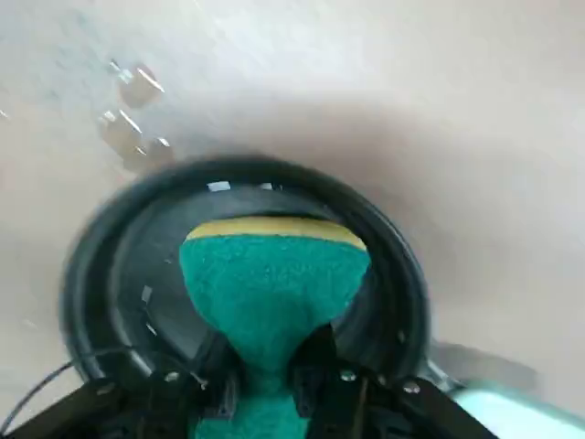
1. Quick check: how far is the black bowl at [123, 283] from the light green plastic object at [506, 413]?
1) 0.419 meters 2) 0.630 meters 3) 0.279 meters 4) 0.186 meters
4)
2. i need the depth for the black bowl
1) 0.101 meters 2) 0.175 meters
2)
